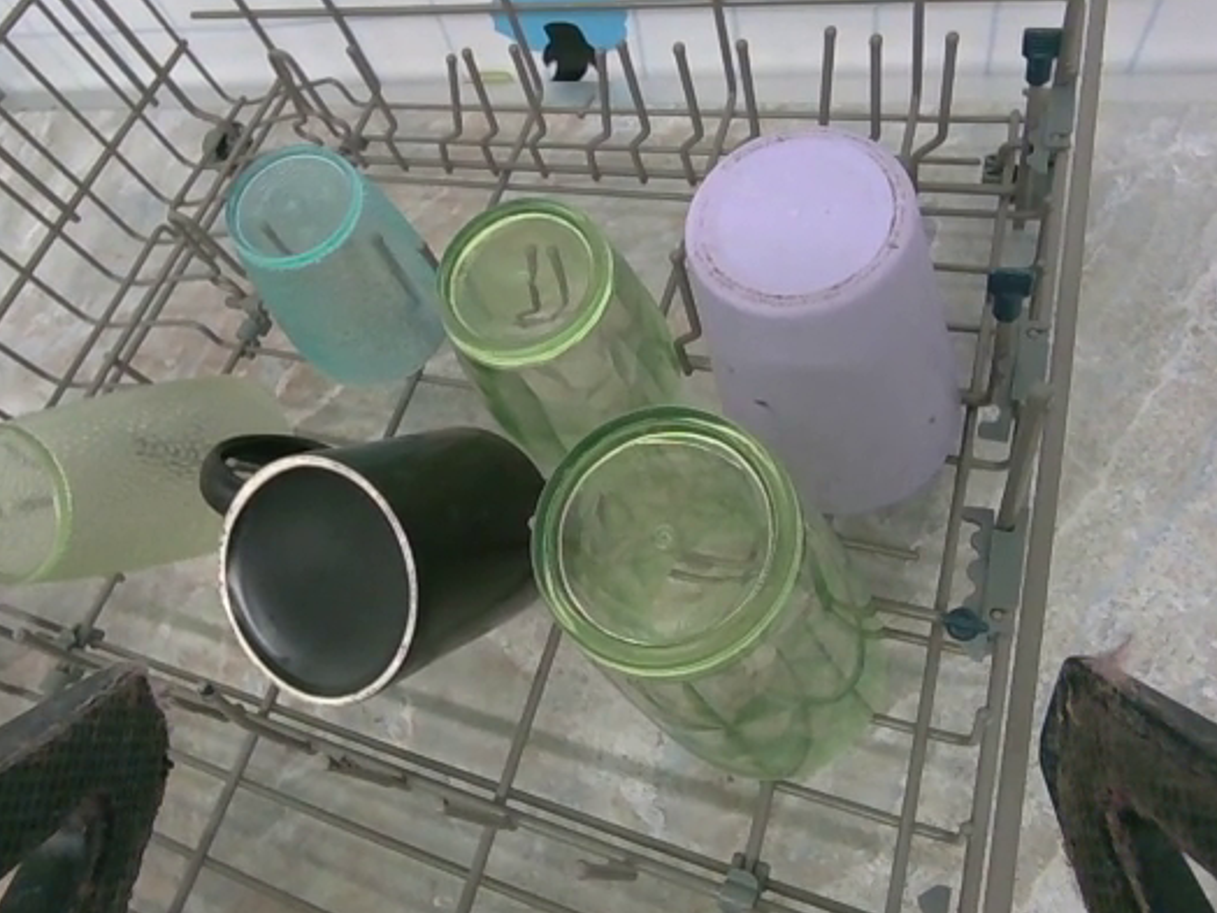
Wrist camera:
From the camera's view, to reach the lavender cup at (818, 321), which way must the teal cup at (330, 263) travel horizontally?

Right.

Is the black mug at (354, 565) to the left or right of the lavender cup at (818, 321) in the image?

Left.

Is the lavender cup at (818, 321) narrow enough to be grasped by fingers that can open only to 5 centimeters?

Nope.

Which vertical direction in the frame gets the black mug at (354, 565) over to the lavender cup at (818, 321)?

Up.

To drag the black mug at (354, 565) across to the teal cup at (330, 263), does it go up or down in the image?

Up.

